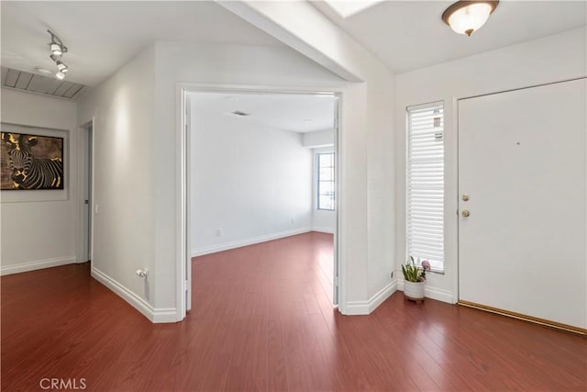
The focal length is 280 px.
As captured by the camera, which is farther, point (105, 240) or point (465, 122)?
point (105, 240)

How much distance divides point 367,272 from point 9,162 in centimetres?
485

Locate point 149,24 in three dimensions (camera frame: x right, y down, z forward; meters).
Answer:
(-1.15, -1.38, 2.23)

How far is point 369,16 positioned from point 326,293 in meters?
2.72

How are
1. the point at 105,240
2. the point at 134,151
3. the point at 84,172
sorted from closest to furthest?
the point at 134,151 < the point at 105,240 < the point at 84,172

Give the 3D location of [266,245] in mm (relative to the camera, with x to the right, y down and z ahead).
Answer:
(-560, 1026, 5734)

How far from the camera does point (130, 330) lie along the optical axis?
92.2 inches

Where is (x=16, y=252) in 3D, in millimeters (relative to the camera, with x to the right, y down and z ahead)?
(-3820, 773, 3824)

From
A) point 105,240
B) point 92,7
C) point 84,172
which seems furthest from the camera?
point 84,172

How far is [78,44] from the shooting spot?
8.38 ft

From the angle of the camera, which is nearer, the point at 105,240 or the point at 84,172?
the point at 105,240

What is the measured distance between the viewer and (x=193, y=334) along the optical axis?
89.7 inches

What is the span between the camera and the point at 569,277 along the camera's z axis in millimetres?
2328

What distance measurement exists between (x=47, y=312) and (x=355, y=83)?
3698 mm

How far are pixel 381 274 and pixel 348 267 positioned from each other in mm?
516

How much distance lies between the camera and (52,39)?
7.79 ft

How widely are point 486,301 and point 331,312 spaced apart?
60.5 inches

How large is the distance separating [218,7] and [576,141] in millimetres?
3040

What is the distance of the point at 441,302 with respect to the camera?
2938 mm

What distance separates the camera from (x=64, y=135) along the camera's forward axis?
4223 millimetres

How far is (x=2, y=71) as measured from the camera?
10.2 feet

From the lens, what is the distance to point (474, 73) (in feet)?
8.95
